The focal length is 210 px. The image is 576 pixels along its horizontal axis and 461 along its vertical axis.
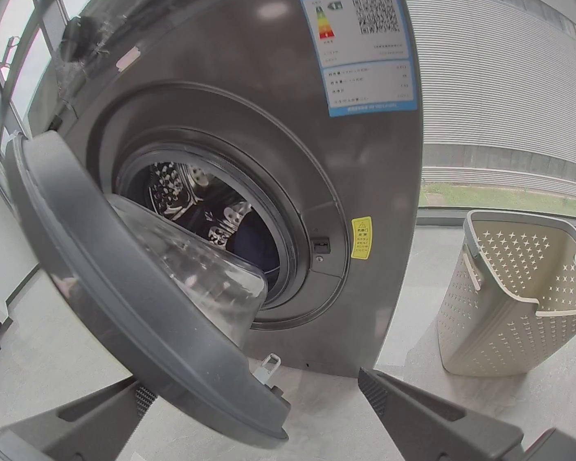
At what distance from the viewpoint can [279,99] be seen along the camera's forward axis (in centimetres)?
16.2

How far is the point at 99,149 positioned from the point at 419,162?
387 millimetres

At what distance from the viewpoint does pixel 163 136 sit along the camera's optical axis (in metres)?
0.210

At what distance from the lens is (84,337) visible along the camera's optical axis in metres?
0.743

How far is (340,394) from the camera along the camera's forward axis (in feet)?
1.497

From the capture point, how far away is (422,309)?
23.94 inches

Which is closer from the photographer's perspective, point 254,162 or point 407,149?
point 407,149

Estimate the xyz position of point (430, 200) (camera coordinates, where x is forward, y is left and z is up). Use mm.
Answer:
(926, -670, 156)

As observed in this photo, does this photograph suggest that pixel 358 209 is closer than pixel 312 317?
Yes

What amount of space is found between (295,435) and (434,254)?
2.645 ft

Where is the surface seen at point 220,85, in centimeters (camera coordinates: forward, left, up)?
(16.2, 5.3, 12.7)

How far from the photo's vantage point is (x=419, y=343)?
52.2 centimetres

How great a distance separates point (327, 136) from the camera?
0.172m

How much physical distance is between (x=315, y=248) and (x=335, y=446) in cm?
49.6

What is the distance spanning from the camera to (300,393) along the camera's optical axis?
0.475m

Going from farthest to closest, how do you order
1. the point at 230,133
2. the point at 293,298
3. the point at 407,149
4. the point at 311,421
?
the point at 311,421, the point at 293,298, the point at 230,133, the point at 407,149

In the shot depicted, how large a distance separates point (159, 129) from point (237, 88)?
0.360 ft

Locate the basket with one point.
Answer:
(518, 301)
